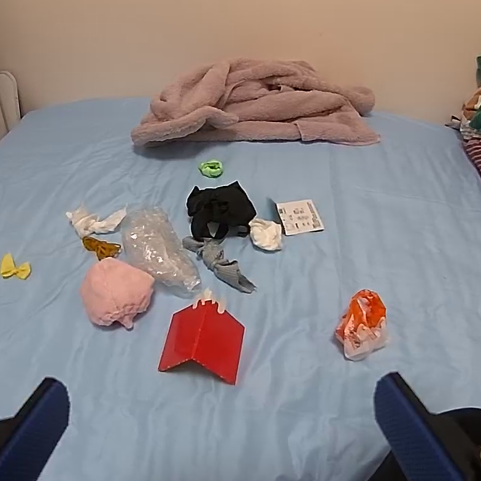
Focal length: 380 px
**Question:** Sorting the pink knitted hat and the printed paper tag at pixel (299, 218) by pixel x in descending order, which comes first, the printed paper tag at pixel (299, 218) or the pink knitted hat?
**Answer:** the printed paper tag

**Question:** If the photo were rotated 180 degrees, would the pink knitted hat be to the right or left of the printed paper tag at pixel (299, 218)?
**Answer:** right

